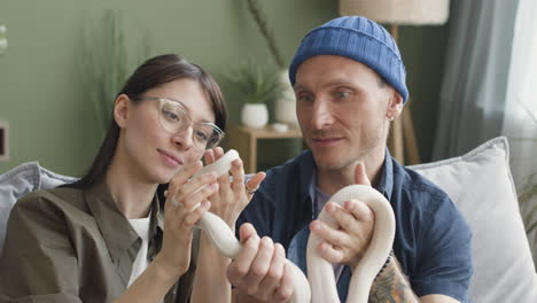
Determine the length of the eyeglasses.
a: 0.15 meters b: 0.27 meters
a
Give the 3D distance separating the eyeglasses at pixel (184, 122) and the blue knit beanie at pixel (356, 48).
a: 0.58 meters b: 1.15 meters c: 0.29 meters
c
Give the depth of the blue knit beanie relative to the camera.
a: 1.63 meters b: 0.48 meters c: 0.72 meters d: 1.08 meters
a
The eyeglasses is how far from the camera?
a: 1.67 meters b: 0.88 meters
a
